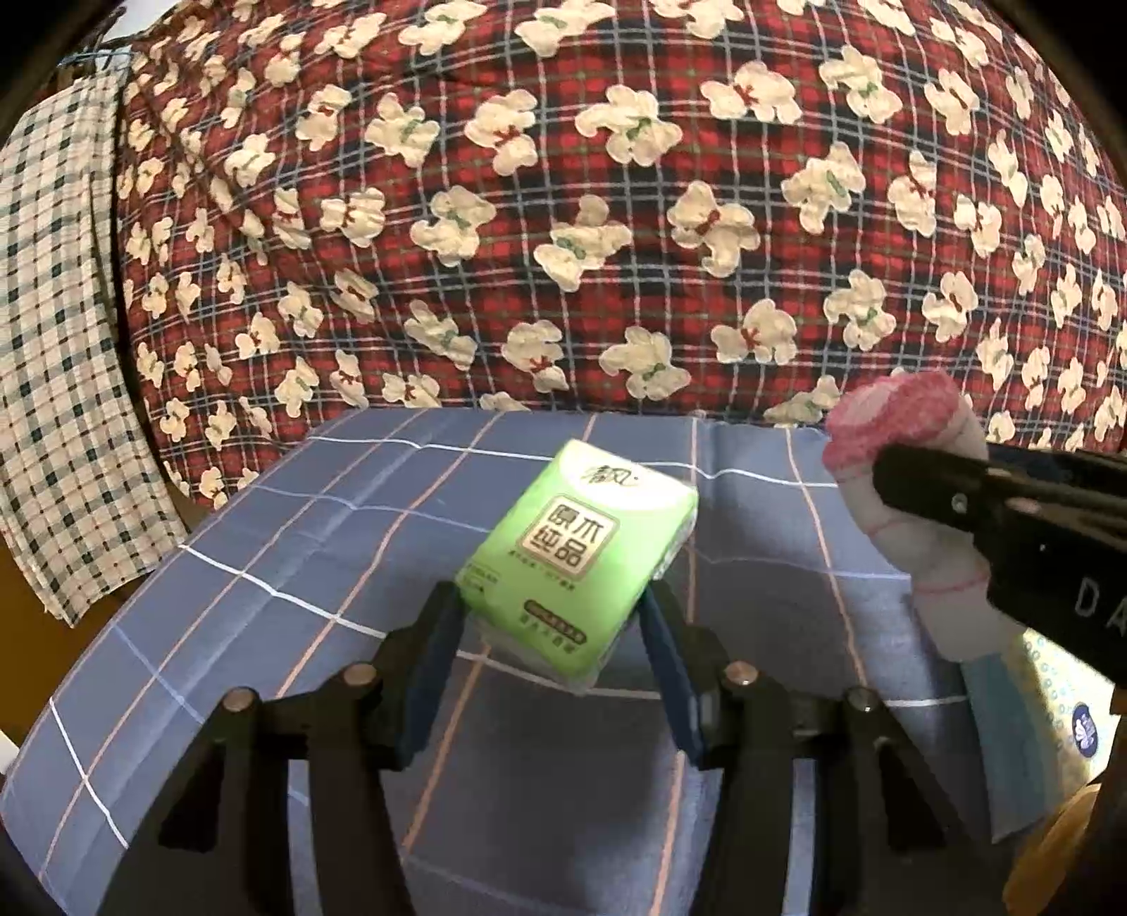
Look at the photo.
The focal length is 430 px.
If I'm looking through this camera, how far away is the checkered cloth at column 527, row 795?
It's about 0.125 m away.

